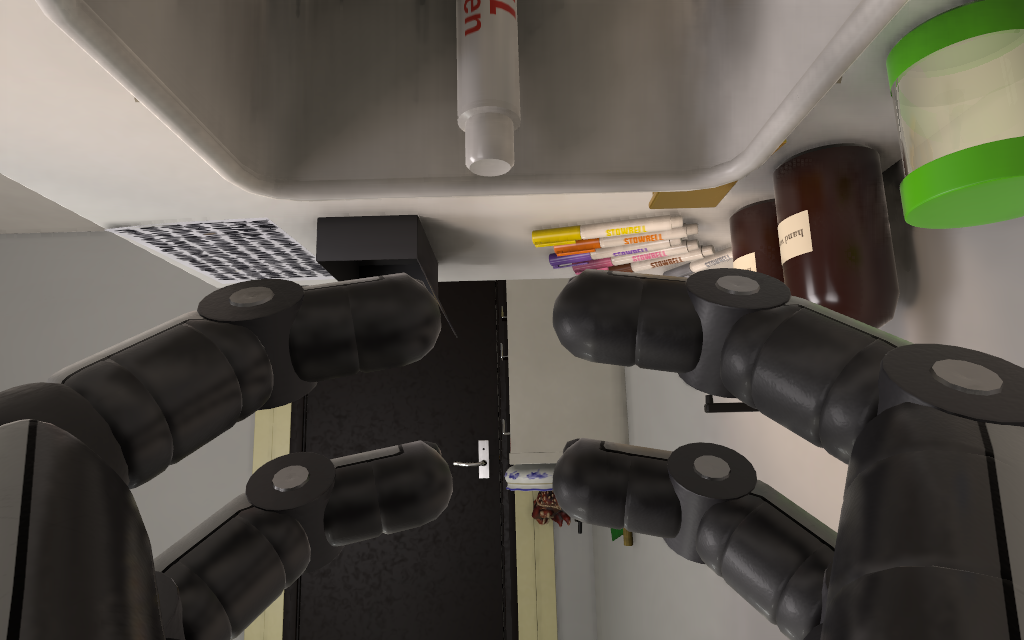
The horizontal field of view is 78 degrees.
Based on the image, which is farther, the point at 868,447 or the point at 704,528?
the point at 704,528

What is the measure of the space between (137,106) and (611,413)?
1.409 m

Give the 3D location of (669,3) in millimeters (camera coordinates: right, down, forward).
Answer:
(39, -79, 159)

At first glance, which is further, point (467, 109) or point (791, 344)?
point (467, 109)

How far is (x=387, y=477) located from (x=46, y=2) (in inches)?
3.48

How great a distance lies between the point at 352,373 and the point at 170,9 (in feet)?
0.237

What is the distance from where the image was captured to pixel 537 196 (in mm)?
525

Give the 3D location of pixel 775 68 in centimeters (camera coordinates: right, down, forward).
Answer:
(5.1, -4.9, 12.4)

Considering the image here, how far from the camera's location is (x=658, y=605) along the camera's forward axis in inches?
53.26

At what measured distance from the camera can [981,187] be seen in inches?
11.40

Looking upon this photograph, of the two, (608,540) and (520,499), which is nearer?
(608,540)

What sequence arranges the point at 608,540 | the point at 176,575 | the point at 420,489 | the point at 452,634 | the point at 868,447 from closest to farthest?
the point at 868,447
the point at 176,575
the point at 420,489
the point at 608,540
the point at 452,634

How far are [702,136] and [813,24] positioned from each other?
4.4 centimetres

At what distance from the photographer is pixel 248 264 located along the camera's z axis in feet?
2.271

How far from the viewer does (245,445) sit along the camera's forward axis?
2567mm

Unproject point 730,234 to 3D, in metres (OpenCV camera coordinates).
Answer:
(0.199, -0.078, 0.581)

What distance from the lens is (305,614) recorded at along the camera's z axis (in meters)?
2.446

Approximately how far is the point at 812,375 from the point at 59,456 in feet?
0.291

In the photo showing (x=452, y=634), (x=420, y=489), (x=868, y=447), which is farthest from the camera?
(x=452, y=634)

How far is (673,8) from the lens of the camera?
0.520ft

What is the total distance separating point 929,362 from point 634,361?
0.136ft

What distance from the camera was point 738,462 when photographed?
0.119 metres

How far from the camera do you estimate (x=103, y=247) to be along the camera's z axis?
2728mm
